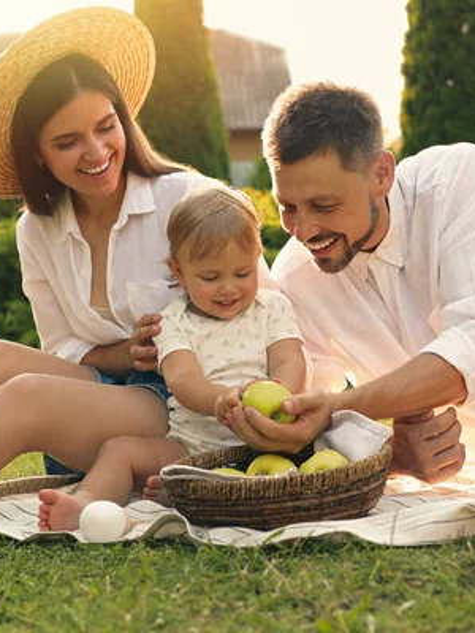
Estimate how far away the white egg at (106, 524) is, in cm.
293.0
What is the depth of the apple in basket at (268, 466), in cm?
306.6
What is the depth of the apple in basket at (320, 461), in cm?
297.1
